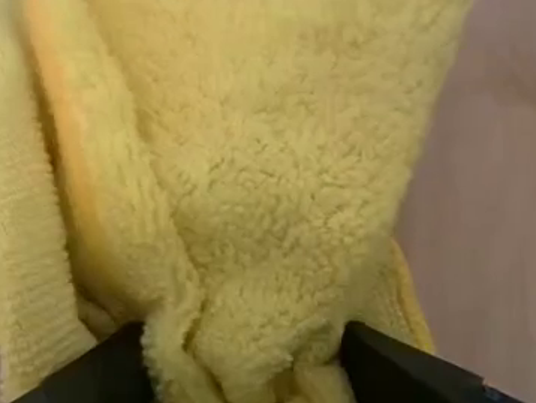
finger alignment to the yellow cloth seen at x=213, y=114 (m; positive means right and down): [-0.008, -0.052]
